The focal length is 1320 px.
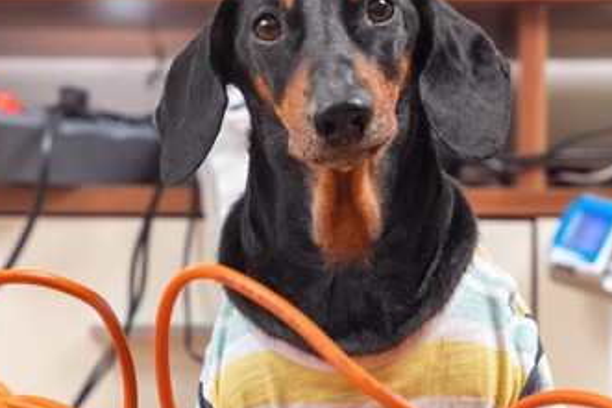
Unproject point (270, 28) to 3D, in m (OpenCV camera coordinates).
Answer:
(-0.03, -0.13, 1.00)

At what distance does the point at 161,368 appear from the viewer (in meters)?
0.80

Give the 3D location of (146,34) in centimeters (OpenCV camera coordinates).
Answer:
(-22, -24, 185)

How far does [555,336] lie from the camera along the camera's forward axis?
1.54 meters

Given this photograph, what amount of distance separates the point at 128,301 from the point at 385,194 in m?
0.63

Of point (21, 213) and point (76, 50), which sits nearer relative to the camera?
point (21, 213)

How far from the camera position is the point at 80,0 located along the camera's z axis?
5.29 feet

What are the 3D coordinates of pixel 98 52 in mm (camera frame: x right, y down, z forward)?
(-307, -224, 1956)

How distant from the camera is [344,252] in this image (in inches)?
38.9

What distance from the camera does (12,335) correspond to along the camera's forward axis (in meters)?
1.56

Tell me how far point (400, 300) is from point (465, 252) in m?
0.07

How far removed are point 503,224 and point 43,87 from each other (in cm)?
80

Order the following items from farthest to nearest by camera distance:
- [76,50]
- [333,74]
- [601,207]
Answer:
[76,50] → [601,207] → [333,74]

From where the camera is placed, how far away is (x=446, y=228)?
1010mm

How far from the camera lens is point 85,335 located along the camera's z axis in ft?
5.11

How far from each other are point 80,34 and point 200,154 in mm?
902

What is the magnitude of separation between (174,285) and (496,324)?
1.05ft

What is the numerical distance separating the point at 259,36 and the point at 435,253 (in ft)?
0.70

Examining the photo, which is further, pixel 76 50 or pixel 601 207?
pixel 76 50

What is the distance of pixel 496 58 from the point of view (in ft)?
3.42

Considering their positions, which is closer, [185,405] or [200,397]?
[200,397]

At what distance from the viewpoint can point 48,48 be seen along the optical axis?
1935mm

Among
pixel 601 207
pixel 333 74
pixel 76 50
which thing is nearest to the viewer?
pixel 333 74
